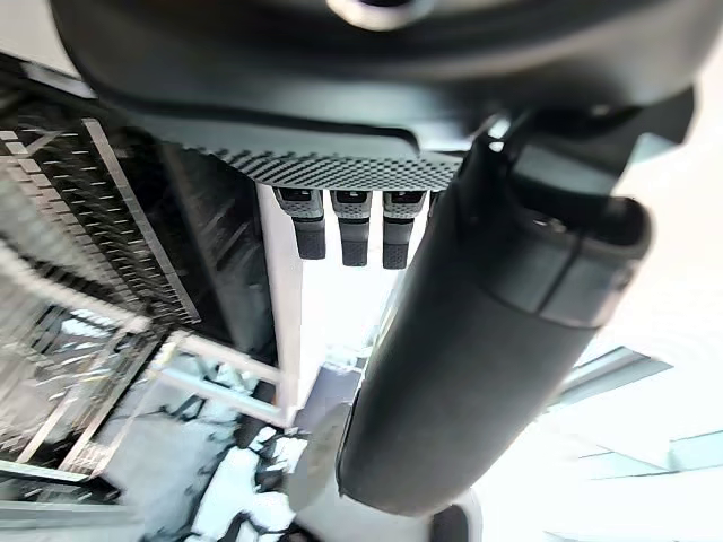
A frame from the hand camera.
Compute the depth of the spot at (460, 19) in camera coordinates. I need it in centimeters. 3.6cm.
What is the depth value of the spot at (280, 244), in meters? 0.309m.
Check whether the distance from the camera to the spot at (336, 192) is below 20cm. Yes.
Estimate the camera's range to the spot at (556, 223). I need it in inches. 1.8in.
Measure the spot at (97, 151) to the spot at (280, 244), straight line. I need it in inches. 9.2in.
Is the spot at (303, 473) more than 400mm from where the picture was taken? No.
